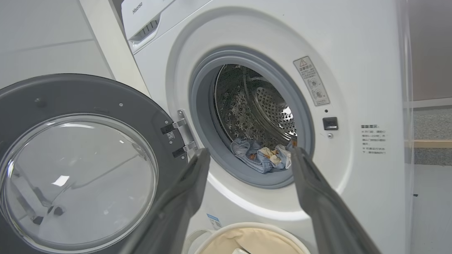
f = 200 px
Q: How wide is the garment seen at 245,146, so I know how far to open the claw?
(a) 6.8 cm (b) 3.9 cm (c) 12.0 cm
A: (a) 6.8 cm
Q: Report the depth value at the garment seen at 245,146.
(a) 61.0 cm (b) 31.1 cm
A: (a) 61.0 cm
